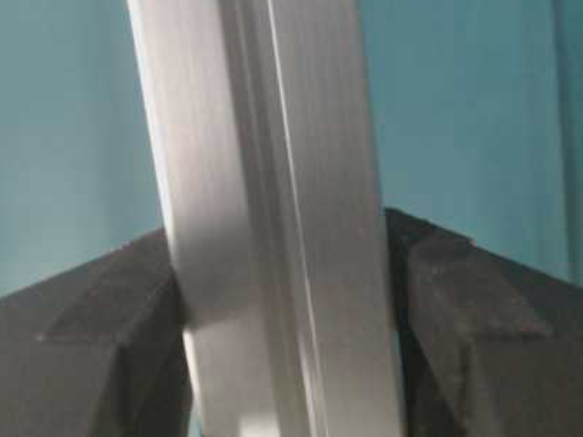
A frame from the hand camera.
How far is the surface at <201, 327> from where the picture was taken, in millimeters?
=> Around 121 millimeters
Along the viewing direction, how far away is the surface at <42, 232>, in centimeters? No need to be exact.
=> Around 53 centimeters
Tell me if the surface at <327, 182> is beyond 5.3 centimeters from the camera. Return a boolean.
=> True
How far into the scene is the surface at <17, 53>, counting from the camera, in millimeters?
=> Around 508 millimeters
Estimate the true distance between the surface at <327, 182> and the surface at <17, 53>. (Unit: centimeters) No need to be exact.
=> Around 43 centimeters
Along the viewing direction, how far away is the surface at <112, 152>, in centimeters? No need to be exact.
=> Around 52 centimeters
